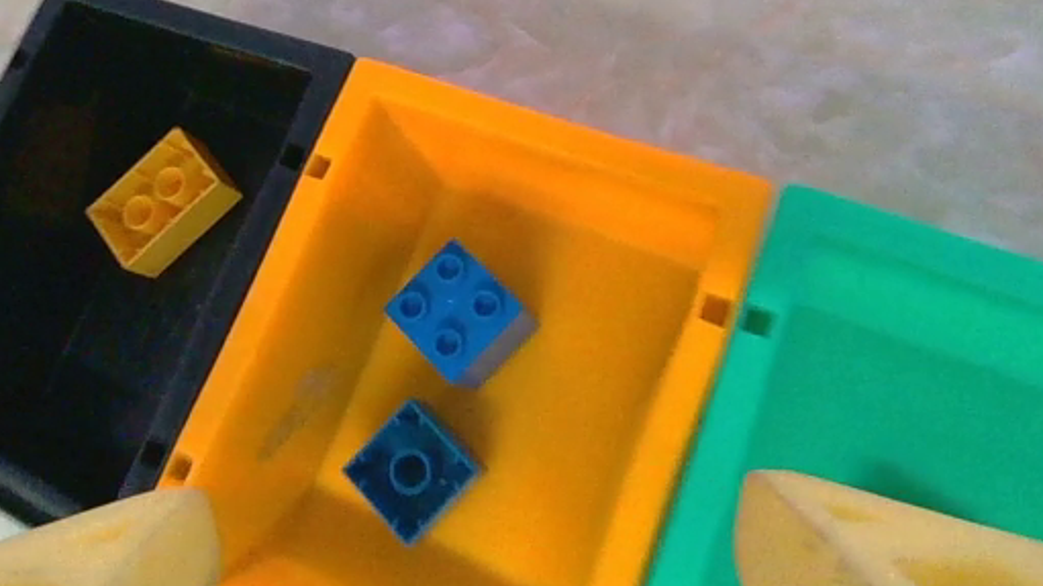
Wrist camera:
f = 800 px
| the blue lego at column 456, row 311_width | 4.0 cm |
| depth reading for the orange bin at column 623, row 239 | 26.7 cm |
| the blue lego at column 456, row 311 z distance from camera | 24.1 cm |
